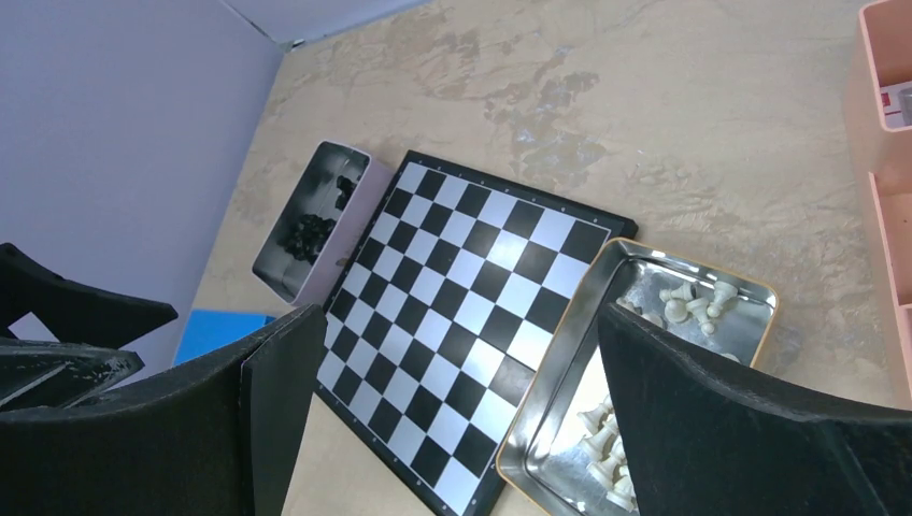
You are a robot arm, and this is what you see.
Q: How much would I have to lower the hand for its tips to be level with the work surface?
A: Approx. 9.5 in.
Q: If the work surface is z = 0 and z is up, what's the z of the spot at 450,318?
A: Approx. 0.7 in.
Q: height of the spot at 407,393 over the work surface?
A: Approx. 0.7 in.
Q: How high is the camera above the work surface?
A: Approx. 14.3 in.
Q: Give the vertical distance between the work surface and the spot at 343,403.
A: Approx. 0.6 in.
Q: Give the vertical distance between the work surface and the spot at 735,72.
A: Approx. 0.0 in.
